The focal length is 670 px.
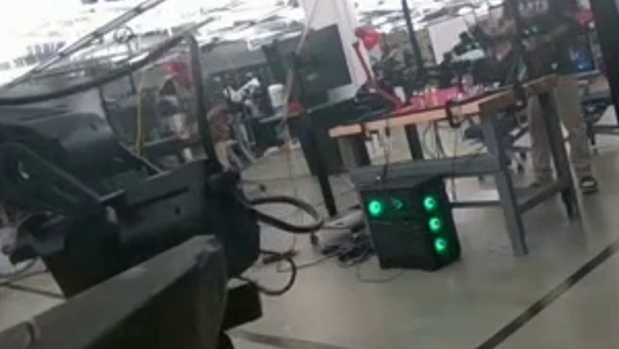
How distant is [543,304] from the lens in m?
2.700

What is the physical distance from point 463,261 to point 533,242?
392 mm

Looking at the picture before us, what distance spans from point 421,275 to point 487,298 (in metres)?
0.624

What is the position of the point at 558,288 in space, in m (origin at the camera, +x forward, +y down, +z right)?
(2.809, 0.499, 1.091)

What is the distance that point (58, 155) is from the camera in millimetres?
461

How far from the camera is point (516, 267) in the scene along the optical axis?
3182 mm

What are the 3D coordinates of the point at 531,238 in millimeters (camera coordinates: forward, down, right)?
(3521, 350, 1214)

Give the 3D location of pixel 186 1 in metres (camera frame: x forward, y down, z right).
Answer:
(5.152, -1.292, -0.886)

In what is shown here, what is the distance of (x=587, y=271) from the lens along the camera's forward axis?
288.5 cm

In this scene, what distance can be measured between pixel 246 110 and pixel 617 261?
9.875ft

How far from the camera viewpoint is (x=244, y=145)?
5.112 m

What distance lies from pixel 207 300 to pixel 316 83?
169.17 inches

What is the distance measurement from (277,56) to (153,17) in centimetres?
97.5

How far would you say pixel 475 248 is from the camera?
3.655 meters

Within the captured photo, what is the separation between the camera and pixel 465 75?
11.764ft

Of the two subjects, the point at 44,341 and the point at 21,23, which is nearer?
the point at 44,341

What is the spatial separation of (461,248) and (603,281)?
42.62 inches

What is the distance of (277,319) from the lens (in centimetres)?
357.2

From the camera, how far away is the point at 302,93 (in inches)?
173.02
